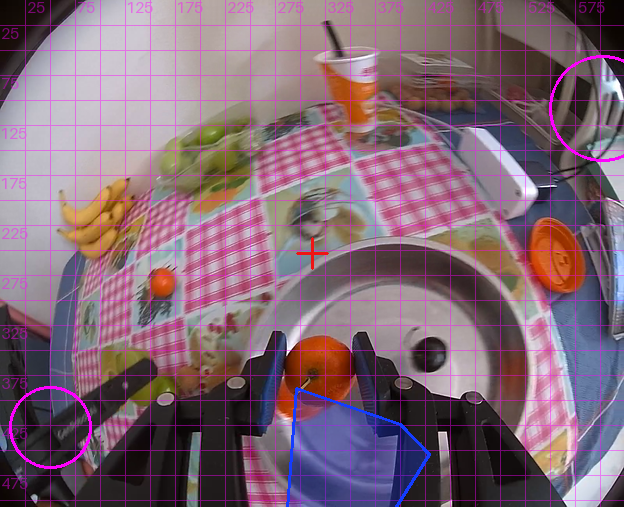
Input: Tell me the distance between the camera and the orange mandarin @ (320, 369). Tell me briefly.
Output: The camera is 4 in from the orange mandarin @ (320, 369).
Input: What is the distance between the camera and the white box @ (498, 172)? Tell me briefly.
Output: Close to 7 in.
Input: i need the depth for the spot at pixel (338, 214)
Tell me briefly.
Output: It's about 10 in away.
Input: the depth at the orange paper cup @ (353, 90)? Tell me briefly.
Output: Approximately 9 in.
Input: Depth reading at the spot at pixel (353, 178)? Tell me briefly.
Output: Around 10 in.
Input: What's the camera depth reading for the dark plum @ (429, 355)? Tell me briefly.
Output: Roughly 6 in from the viewpoint.
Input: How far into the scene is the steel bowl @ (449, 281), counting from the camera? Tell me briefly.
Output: I'd estimate 7 in.
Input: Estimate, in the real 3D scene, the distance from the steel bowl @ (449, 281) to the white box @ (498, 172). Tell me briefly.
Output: Around 6 in.
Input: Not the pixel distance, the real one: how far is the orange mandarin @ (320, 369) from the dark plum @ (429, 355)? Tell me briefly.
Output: Around 4 in.
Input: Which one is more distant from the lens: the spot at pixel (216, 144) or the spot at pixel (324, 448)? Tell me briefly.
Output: I think the spot at pixel (216, 144).
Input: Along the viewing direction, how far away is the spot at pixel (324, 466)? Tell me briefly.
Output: Roughly 6 in.
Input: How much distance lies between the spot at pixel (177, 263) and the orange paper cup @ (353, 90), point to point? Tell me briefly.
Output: That's roughly 13 in.
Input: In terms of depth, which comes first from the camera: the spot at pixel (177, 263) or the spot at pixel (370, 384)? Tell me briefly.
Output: The spot at pixel (370, 384) is nearer the lens.
